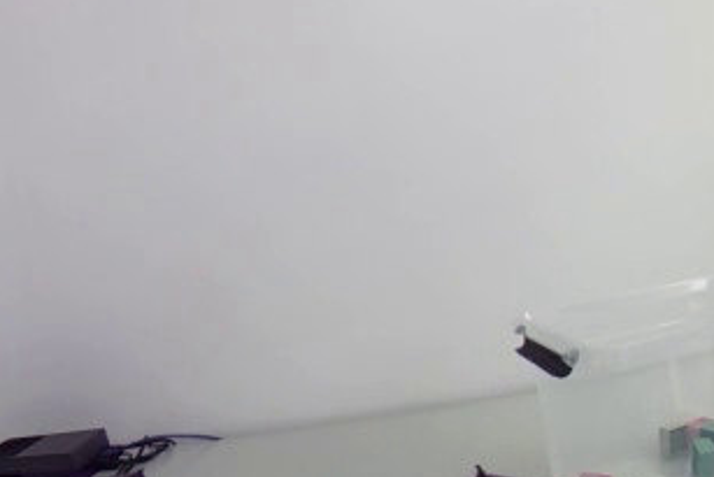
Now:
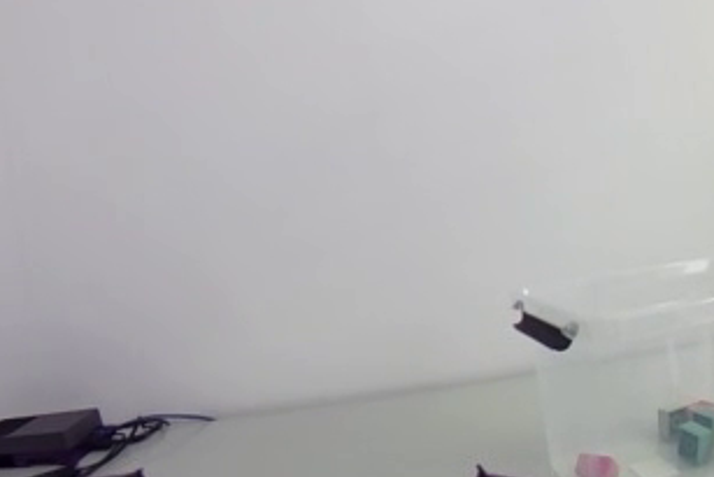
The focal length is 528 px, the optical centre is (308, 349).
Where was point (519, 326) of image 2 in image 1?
[521, 351]
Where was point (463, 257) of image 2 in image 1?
[466, 275]
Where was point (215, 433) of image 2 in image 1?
[222, 452]
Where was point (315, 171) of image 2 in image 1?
[318, 192]
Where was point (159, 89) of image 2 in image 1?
[162, 111]
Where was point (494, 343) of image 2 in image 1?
[495, 362]
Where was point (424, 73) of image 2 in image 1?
[425, 93]
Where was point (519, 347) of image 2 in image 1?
[521, 368]
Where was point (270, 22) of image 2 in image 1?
[272, 43]
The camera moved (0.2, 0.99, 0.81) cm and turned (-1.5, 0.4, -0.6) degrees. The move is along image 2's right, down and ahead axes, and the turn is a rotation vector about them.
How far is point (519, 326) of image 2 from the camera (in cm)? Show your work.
Same point in image 1: (521, 351)
Lens distortion: too large to triangulate
Estimated depth ≈ 43.0 cm
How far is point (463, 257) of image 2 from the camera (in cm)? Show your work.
Same point in image 1: (466, 275)
Lens distortion: small
Corrected for the turn = (466, 275) rotated by (1.5, -0.4, 0.6) degrees = (463, 263)
Disparity in y = 263 - 257 = 6 px, too small to triangulate
Estimated depth ≈ 74.9 cm
